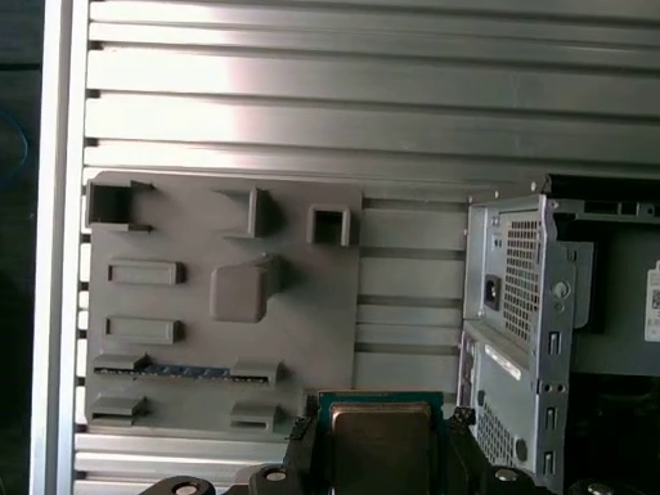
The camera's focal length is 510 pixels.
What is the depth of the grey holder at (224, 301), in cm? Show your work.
True span ~ 3.1 cm
Opposite edges: (246, 264), (246, 322)
Span in pixels = 322 - 264 = 58 px
Distance from the camera = focal length * true span / span in pixels = 510 * 3.1 / 58 = 27.3 cm
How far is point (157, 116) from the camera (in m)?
0.419
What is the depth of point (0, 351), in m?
1.263
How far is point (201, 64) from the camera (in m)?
0.418
